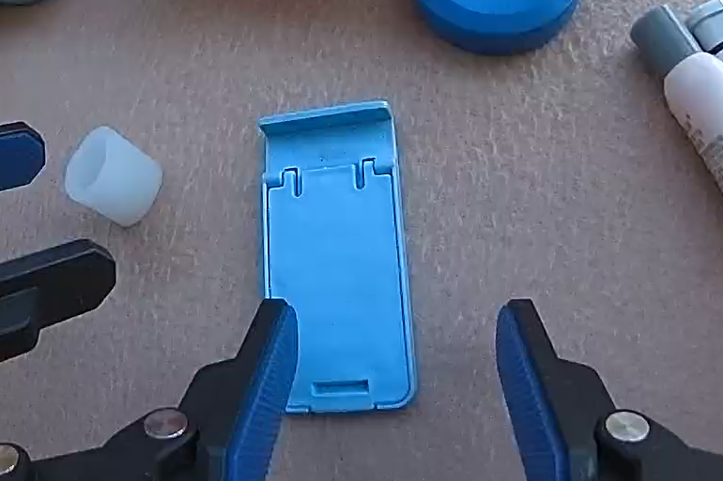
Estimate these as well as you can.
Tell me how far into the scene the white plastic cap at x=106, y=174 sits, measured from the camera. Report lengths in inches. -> Approx. 5.2 inches.
